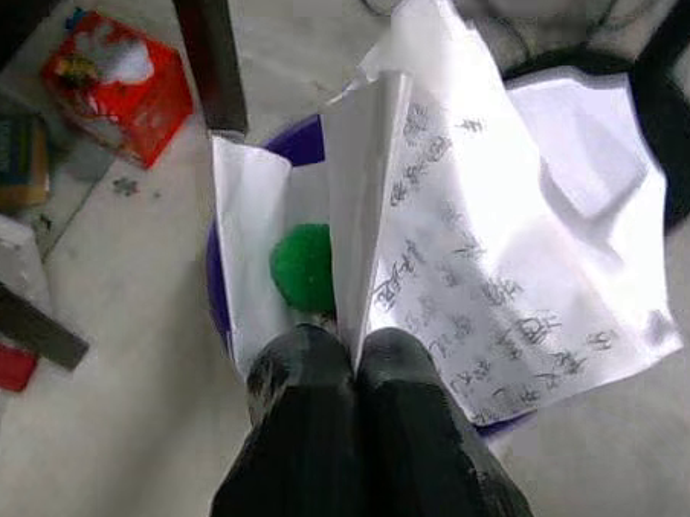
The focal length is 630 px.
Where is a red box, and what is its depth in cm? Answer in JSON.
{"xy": [118, 83], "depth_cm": 73.7}
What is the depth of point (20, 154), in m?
0.768
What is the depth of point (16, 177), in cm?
76.3
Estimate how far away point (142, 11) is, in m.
0.902
